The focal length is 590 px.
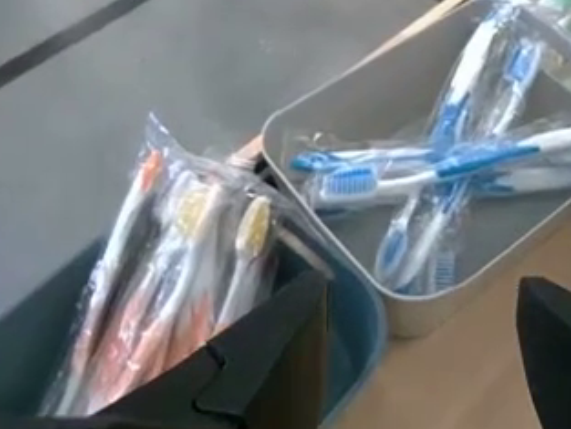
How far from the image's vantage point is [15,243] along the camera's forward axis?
1456 mm

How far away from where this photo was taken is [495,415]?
0.315m

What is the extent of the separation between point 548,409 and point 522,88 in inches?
11.71

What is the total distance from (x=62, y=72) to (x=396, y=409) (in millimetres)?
1654

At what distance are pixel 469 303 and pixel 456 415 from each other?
0.067m

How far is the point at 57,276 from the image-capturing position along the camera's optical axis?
0.303 meters

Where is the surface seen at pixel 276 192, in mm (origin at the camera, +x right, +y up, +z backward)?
(-3, 11, -305)

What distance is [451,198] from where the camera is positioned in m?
0.328

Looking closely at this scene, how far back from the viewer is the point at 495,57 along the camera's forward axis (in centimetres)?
35.4

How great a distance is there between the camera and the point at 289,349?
7.8 centimetres

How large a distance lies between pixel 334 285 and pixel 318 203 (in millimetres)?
44

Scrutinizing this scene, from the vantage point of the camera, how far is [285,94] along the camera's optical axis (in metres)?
1.608

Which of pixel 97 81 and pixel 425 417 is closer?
pixel 425 417

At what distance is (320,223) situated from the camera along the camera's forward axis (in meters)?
0.298

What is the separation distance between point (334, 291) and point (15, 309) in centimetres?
15.3

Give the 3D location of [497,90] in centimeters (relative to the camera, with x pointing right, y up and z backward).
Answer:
(13.1, 7.7, -34.9)

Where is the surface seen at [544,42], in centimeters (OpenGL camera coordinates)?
(16.2, 10.8, -34.9)

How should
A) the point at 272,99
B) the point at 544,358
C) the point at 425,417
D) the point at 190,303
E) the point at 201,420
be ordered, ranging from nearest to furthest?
the point at 201,420
the point at 544,358
the point at 190,303
the point at 425,417
the point at 272,99

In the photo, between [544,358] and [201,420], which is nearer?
[201,420]

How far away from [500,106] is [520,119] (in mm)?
15

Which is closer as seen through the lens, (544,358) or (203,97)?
(544,358)

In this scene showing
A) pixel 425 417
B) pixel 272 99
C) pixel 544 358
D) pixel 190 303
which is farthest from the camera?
pixel 272 99

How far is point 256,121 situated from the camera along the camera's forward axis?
156.8 cm
